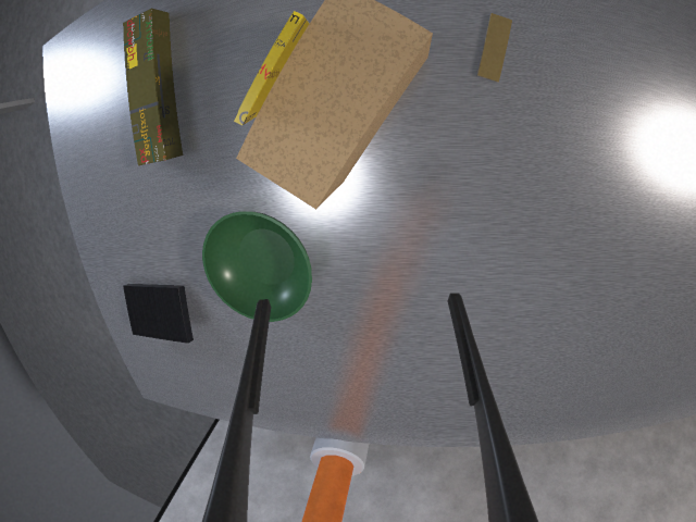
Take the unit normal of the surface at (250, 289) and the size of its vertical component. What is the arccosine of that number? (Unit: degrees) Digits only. 41
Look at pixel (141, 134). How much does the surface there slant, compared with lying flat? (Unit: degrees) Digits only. 0
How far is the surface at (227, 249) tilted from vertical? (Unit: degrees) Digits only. 49
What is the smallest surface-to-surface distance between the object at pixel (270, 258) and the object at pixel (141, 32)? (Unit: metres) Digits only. 0.087
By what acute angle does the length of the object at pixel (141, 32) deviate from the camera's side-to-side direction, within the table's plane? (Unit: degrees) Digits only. 86
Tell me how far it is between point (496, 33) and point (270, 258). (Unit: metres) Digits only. 0.313
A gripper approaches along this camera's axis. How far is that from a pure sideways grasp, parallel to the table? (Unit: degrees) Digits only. 63
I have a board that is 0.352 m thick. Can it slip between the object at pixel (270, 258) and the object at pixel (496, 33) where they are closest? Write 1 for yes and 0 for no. 0
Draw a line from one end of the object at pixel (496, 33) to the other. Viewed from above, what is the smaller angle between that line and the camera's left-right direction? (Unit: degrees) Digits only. 79
